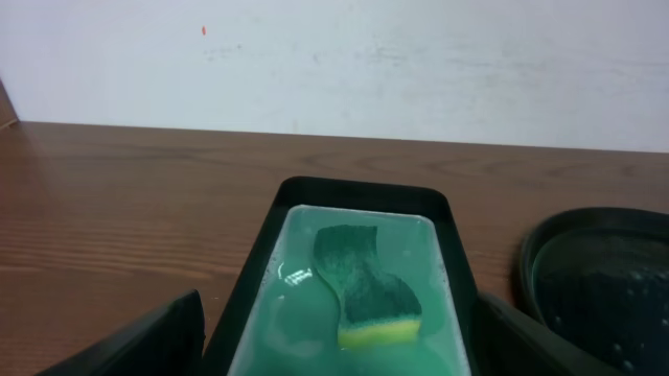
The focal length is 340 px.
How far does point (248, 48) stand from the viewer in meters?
0.53

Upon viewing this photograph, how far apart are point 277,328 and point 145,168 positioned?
0.34 metres

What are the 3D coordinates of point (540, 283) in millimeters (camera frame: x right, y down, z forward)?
(194, 91, 322)

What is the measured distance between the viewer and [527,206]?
45.2 cm

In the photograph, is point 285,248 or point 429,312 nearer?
point 429,312

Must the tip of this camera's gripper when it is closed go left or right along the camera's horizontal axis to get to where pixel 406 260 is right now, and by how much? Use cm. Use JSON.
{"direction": "right", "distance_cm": 6.9}

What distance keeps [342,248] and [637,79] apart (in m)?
0.60

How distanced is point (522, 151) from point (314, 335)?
51.5 centimetres

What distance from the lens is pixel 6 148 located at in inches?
20.17

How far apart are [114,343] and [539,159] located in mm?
651

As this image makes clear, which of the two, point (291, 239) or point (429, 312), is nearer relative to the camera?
point (429, 312)

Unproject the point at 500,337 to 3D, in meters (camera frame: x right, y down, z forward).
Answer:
(0.038, 0.035, 0.079)

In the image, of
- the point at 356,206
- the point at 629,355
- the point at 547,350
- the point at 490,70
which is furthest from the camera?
the point at 490,70

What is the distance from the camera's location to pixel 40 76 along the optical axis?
0.56 metres

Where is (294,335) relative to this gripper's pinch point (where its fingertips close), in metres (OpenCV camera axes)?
(-0.033, 0.081, 0.169)

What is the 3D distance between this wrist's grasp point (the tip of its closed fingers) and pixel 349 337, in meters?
0.17

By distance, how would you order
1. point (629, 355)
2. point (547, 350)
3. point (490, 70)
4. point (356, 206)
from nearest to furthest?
point (547, 350), point (629, 355), point (356, 206), point (490, 70)

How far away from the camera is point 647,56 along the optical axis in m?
0.54

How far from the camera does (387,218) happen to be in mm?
398

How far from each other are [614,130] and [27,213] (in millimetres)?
891

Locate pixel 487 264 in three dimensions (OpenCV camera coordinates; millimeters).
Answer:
(155, 79, 350)

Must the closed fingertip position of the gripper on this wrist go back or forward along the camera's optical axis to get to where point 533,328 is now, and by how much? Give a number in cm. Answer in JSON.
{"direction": "back", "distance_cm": 2.5}

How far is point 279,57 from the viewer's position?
1.772 ft

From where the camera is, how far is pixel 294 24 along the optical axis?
1.688 feet

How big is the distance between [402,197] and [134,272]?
0.28 metres

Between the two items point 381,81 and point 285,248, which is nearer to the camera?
point 285,248

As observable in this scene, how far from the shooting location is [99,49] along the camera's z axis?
0.54 meters
